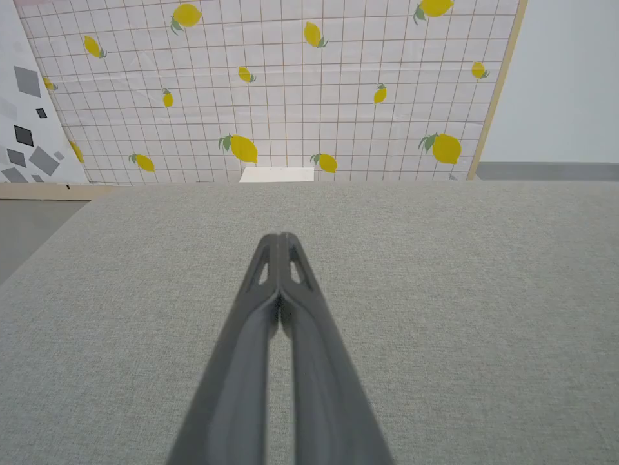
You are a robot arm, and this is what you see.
1. Point (371, 347) vs point (384, 163): is the first one farther from the camera? Answer yes or no.
No.
2. What is the distance between point (112, 295) and point (244, 227), measured point to point? Report lengths in m.
0.154 m.
3. Which is nearer to the camera, would you say: point (112, 295) or point (394, 209)?
Point (112, 295).
4. Need depth of point (75, 64) from the camera. Report lengths in m.
0.783 m.
5. What's the distance from my viewpoint to point (244, 227)? Report lengths in m.
0.364 m.
6. Point (165, 157) and point (394, 209): distance? Report lengths in m.
0.835 m.
7. Depth of point (165, 157) from the viewer? Report lengths in m.
0.965 m.
8. What is the true 3D distance from point (384, 163) to point (371, 347)? Report lengths in m.
0.807 m.
